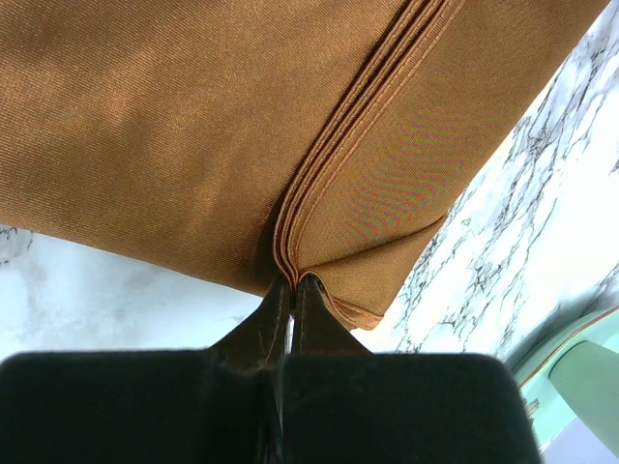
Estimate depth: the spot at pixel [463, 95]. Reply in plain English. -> The z-distance from the camera to the spot at pixel [463, 95] is 0.149 metres.
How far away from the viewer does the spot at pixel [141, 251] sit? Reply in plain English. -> The distance from the camera to the spot at pixel [141, 251] is 0.127 metres.
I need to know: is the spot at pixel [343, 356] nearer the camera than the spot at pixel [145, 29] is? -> yes
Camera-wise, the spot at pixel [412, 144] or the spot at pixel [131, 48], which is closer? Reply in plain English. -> Between the spot at pixel [412, 144] and the spot at pixel [131, 48], the one more in the foreground is the spot at pixel [131, 48].
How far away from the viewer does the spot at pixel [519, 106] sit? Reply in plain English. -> The spot at pixel [519, 106] is at a depth of 0.165 metres.
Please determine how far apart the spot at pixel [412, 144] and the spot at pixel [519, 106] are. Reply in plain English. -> The vector from the spot at pixel [412, 144] to the spot at pixel [519, 106] has a length of 0.057 metres.
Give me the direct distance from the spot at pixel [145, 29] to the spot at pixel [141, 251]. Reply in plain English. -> The spot at pixel [141, 251] lies at a distance from the spot at pixel [145, 29] of about 0.067 metres.
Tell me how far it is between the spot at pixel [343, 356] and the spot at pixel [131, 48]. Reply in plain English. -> The segment joining the spot at pixel [343, 356] and the spot at pixel [131, 48] has a length of 0.099 metres.
